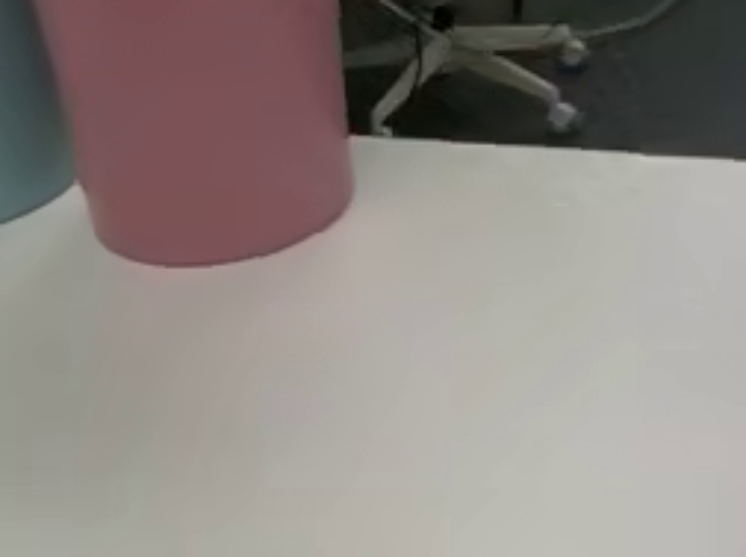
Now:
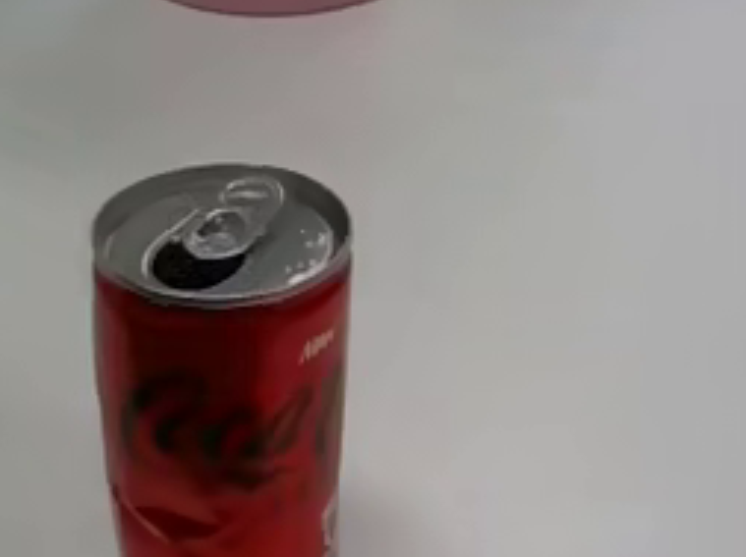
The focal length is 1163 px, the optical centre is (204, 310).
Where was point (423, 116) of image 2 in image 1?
[362, 389]
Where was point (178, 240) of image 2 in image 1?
out of view
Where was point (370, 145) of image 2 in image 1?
[304, 437]
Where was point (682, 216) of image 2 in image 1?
[627, 510]
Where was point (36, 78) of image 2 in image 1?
out of view
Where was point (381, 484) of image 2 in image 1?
out of view
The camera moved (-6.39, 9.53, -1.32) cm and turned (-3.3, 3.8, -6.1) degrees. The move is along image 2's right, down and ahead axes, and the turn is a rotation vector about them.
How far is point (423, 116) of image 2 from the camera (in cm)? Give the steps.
Match in image 1: (362, 389)
Lens distortion: small
Corrected for the turn = (362, 389) rotated by (3.3, -3.8, 6.1) degrees = (278, 334)
Shift in y = 334 − 116 = 218 px
Pixels from centre = 334 − 310 = 24 px
Depth = (focal length × move down − pixels from centre × move ahead) / shift = (1163 × 9.53 − 24 × (-1.32)) / 218 = (11083.39 − (-31.68)) / 218 = 11115.07 / 218 = 51.0 cm
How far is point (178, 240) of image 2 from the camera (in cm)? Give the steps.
Match in image 1: out of view, so can't triangulate
Depth ≈ 22.9 cm
